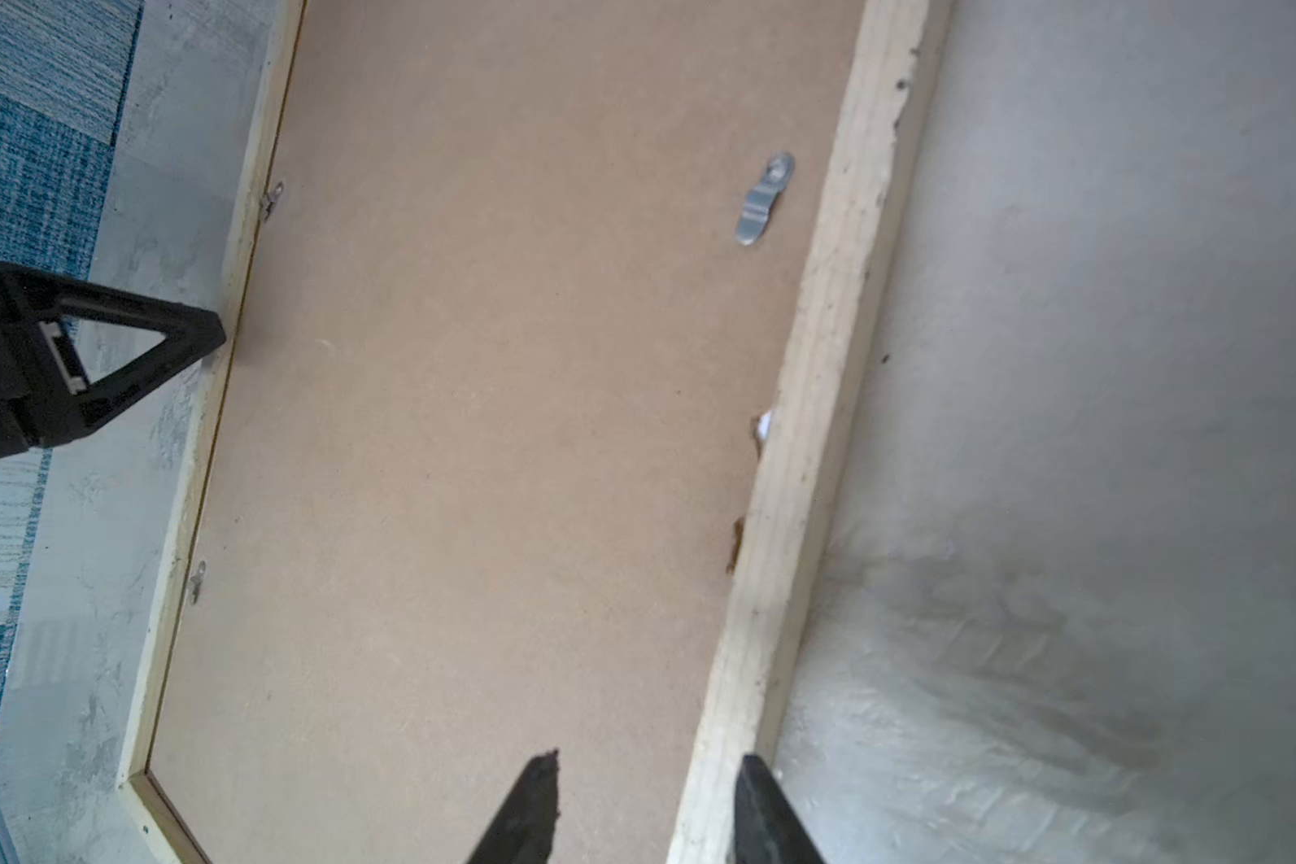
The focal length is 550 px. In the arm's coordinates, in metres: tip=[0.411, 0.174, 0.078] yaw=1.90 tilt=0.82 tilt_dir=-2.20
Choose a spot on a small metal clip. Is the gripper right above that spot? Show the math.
Small metal clip: at (780, 168)
Going straight down, the gripper lands at: (741, 731)
Offset right in the image ≈ 0.017 m
Offset up in the image ≈ 0.136 m
Image right, in the arm's axes = (cos(yaw), sin(yaw)) = (cos(1.90), sin(1.90)) = (-0.323, 0.946)
Image up, in the arm's axes = (-sin(yaw), cos(yaw)) = (-0.946, -0.323)
Move = offset right × image right + offset up × image up = 0.017 × (-0.323, 0.946) + 0.136 × (-0.946, -0.323) = (-0.134, -0.028) m
Goal = tip + move = (0.411, 0.174) + (-0.134, -0.028) = (0.277, 0.146) m
Length of the move = √((-0.134)² + (-0.028)²) = 0.137 m
Lined up (within 0.02 m)? 0.137 ≥ 0.02, so no
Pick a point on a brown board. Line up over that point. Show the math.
Brown board: at (509, 340)
Going straight down, the gripper lands at: (741, 731)
Offset right in the image ≈ -0.081 m
Offset up in the image ≈ 0.112 m
Image right, in the arm's axes = (cos(yaw), sin(yaw)) = (cos(1.90), sin(1.90)) = (-0.323, 0.946)
Image up, in the arm's axes = (-sin(yaw), cos(yaw)) = (-0.946, -0.323)
Move = offset right × image right + offset up × image up = -0.081 × (-0.323, 0.946) + 0.112 × (-0.946, -0.323) = (-0.080, -0.113) m
Goal = tip + move = (0.411, 0.174) + (-0.080, -0.113) = (0.331, 0.061) m
Length of the move = √((-0.080)² + (-0.113)²) = 0.138 m
Already lined up (within 0.02 m)? 0.138 ≥ 0.02, so no
